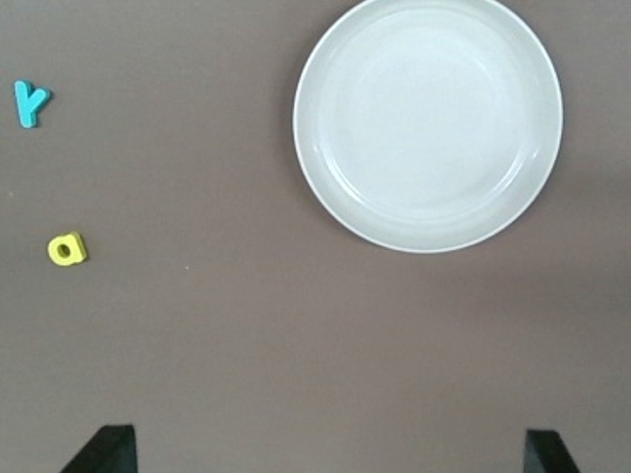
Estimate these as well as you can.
[INFO] deeper object, point (614, 421) vs point (522, 26): point (614, 421)
[INFO] camera-to-point (55, 60) distance (cm): 50.7
[INFO] Euclidean distance point (344, 51) to point (522, 26) (cm): 13.0
[INFO] distance point (55, 60) to point (614, 421) (cm): 54.7
[INFO] point (468, 302) camera distance (cm): 54.0
[INFO] point (451, 288) distance from point (468, 302) (cm): 1.9
[INFO] point (73, 216) depth (from camera) (cm): 54.4
